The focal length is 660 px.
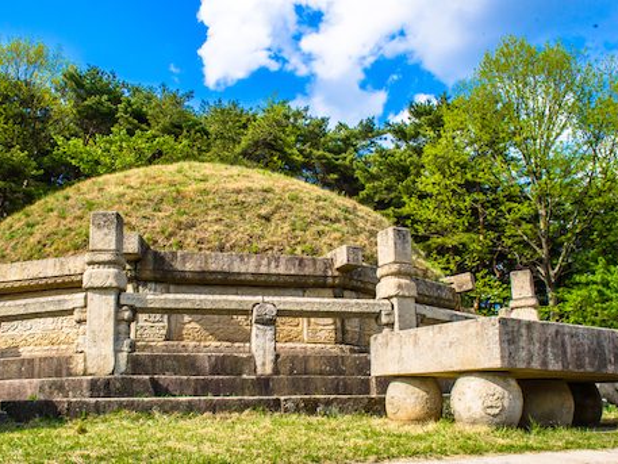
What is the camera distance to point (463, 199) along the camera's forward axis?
27120 mm

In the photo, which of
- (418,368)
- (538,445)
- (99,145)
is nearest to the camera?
(538,445)

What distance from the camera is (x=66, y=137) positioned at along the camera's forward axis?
3334cm

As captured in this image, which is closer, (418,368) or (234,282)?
(418,368)

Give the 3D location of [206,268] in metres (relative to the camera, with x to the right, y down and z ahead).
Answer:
(-1.81, 0.64, 11.44)

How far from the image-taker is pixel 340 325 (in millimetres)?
12011

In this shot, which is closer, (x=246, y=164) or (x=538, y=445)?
(x=538, y=445)

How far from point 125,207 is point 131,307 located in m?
6.01

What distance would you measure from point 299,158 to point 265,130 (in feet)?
7.90

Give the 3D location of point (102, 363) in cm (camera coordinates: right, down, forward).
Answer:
(-276, 175, 864)

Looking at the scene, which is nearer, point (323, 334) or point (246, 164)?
point (323, 334)

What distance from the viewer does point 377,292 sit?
10517 millimetres

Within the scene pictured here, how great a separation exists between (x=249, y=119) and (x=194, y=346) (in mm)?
31377

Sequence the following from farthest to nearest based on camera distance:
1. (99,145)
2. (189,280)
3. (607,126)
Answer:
1. (99,145)
2. (607,126)
3. (189,280)

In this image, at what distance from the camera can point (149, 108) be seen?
1467 inches

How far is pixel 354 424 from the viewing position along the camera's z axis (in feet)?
22.7

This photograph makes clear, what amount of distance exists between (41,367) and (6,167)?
20.4m

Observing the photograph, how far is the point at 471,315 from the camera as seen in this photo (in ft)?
43.8

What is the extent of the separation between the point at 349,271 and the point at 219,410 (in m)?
4.86

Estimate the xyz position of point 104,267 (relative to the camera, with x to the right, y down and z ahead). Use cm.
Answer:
(-284, 49, 900)

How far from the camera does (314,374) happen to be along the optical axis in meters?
9.35

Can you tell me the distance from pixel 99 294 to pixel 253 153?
2781 centimetres

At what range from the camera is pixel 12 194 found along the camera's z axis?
28.4m
